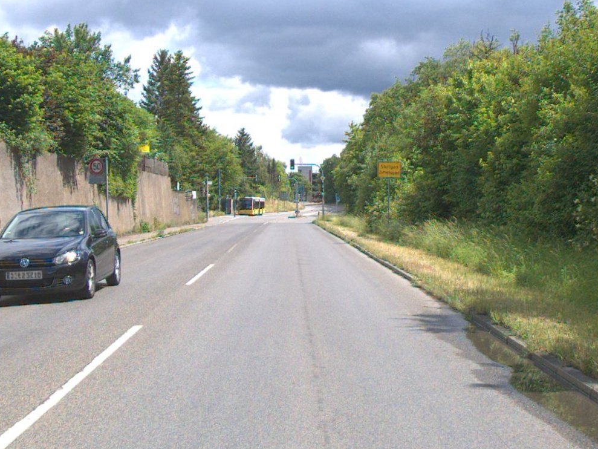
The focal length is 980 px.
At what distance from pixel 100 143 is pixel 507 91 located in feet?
57.6

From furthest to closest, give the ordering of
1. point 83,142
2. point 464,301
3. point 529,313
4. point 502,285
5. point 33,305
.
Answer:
point 83,142, point 502,285, point 33,305, point 464,301, point 529,313

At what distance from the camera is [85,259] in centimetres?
1640

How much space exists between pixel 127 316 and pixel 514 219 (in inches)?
658

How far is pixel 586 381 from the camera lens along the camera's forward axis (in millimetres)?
8289

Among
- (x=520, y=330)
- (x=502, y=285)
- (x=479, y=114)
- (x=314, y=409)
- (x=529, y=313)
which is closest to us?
(x=314, y=409)

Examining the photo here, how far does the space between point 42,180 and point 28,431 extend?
1039 inches

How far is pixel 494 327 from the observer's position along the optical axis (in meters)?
12.0

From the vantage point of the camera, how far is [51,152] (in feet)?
118

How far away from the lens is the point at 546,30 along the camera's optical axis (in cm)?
2898

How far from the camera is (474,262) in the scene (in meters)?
23.3

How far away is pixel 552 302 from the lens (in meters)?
14.5

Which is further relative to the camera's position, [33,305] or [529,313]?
[33,305]

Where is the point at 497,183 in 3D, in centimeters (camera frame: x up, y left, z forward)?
(123, -627, 3070)

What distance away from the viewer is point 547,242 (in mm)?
23625

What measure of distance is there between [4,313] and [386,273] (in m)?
9.27

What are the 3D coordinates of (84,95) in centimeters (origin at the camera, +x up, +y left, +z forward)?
(480, 838, 3814)

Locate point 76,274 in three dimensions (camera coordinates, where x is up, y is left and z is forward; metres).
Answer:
(-0.78, 3.67, 16.19)

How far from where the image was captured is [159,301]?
14.8 metres

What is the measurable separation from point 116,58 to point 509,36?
23.3 meters

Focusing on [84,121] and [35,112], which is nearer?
[35,112]

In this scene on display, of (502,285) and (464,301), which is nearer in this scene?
(464,301)

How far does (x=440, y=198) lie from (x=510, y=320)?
89.0 feet
